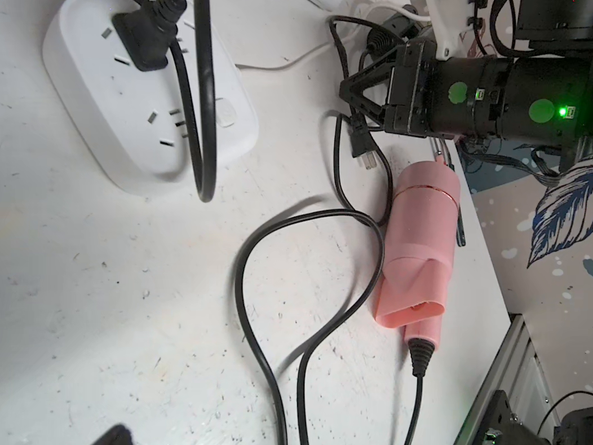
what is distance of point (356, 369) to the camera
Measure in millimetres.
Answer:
approx. 308mm
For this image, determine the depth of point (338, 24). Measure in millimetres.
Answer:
approx. 420mm
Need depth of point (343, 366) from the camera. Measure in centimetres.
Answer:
approx. 29.8cm
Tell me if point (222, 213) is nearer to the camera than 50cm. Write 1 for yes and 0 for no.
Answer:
1
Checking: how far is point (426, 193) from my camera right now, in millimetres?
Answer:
approx. 359mm
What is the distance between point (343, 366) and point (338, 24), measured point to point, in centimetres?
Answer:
approx. 33.4cm
